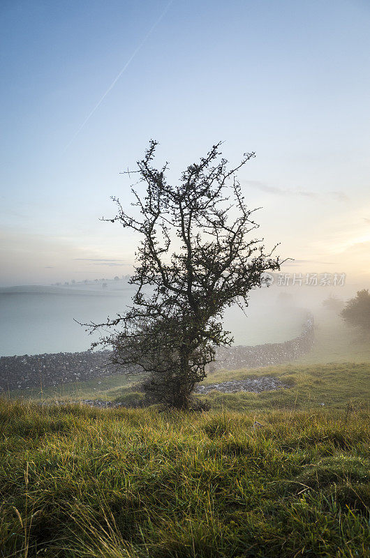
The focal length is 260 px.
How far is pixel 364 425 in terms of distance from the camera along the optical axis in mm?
5434

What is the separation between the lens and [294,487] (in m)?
3.08

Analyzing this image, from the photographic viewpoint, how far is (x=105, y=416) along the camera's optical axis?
7.23m

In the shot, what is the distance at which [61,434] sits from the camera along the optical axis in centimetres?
534

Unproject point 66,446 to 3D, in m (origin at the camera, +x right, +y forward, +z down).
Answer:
(-1.89, 4.17, 2.69)

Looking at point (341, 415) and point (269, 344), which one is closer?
point (341, 415)

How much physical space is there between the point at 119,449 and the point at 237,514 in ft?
6.89

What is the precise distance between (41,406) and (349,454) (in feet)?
27.4

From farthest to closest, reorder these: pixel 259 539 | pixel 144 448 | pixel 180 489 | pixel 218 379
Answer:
pixel 218 379 → pixel 144 448 → pixel 180 489 → pixel 259 539

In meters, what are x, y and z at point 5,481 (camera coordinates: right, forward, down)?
(-2.45, 3.56, 2.77)

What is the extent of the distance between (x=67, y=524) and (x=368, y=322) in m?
61.2

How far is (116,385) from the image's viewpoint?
33906 mm

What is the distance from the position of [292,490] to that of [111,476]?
225 centimetres

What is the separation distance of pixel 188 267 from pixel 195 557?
26.9 ft

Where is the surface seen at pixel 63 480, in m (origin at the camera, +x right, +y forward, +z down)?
(-1.51, 3.24, 2.52)

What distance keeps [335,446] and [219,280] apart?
260 inches

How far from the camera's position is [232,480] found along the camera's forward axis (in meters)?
3.27

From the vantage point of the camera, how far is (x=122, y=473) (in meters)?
3.37

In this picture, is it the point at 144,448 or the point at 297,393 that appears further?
the point at 297,393

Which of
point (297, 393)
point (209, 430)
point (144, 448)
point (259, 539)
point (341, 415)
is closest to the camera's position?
point (259, 539)

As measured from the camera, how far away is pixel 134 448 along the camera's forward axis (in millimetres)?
4039

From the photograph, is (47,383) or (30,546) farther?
(47,383)

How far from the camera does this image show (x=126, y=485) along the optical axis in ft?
10.3
